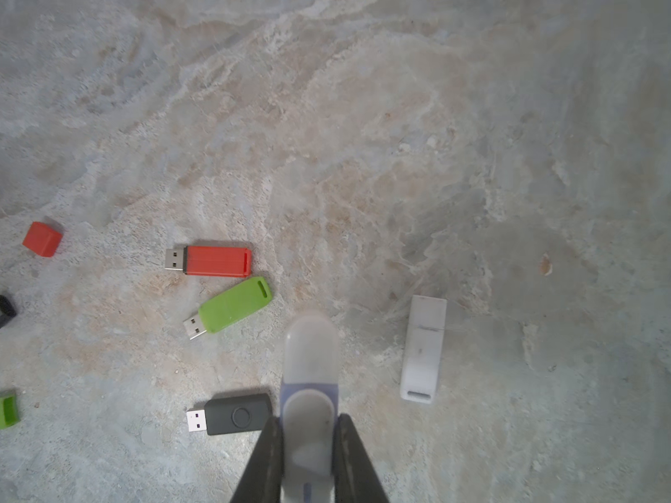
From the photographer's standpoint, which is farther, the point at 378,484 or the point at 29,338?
the point at 29,338

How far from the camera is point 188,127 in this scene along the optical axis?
184 millimetres

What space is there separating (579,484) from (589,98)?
0.210 m

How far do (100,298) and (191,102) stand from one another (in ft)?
0.452

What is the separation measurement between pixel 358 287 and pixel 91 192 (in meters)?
0.191

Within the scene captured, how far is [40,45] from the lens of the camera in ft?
0.612

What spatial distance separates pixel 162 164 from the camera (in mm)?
182

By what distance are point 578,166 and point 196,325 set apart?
0.251 metres

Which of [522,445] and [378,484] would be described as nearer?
[378,484]

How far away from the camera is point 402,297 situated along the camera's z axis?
0.179 meters

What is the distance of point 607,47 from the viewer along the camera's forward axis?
0.192m

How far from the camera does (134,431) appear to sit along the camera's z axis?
0.550 ft

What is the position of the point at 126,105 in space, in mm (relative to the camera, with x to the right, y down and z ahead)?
(-144, -93, 184)

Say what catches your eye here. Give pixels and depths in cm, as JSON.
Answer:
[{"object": "white capped USB stick", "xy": [423, 349], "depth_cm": 16.7}, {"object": "red uncapped stick", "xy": [217, 261], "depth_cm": 16.9}, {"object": "grey marbled table", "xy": [483, 131], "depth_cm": 18.7}, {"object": "bare plug", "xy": [236, 416], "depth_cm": 16.3}, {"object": "green uncapped stick", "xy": [234, 305], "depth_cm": 16.7}]

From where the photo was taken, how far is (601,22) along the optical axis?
0.193m

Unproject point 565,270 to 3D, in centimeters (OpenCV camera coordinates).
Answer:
(13.4, 1.1, 18.1)

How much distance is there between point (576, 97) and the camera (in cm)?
19.0
